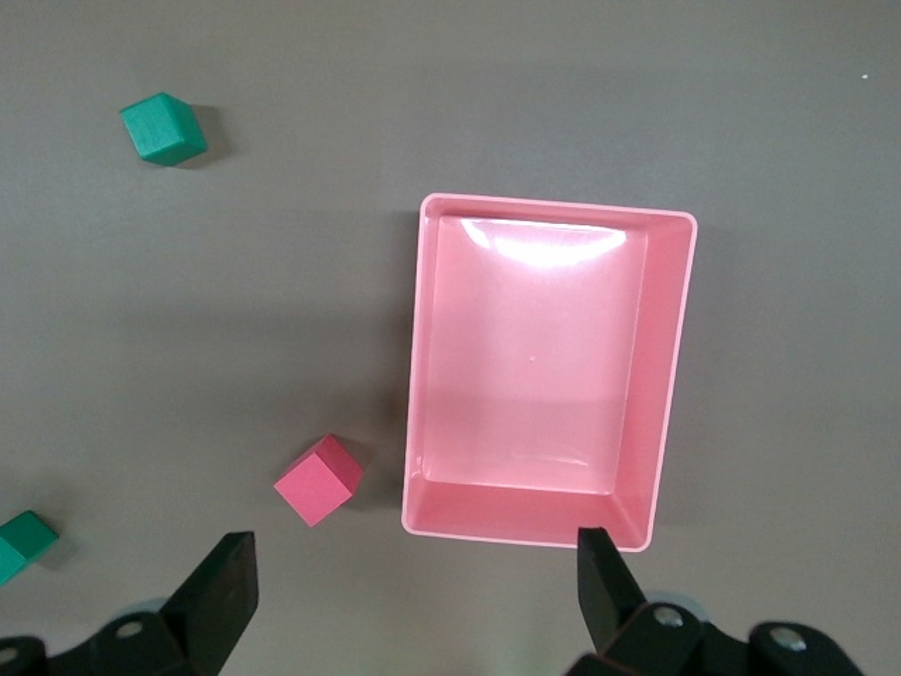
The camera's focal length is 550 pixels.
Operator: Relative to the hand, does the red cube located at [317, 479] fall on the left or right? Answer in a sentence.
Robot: To center on the red cube located at [317, 479], the arm must translate left.
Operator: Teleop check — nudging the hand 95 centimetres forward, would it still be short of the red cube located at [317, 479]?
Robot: no
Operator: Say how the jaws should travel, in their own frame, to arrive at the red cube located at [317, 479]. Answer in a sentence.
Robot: The TCP reaches the red cube located at [317, 479] after a tool-frame translation of 12.6 centimetres to the left, 12.9 centimetres down and 38.5 centimetres forward.
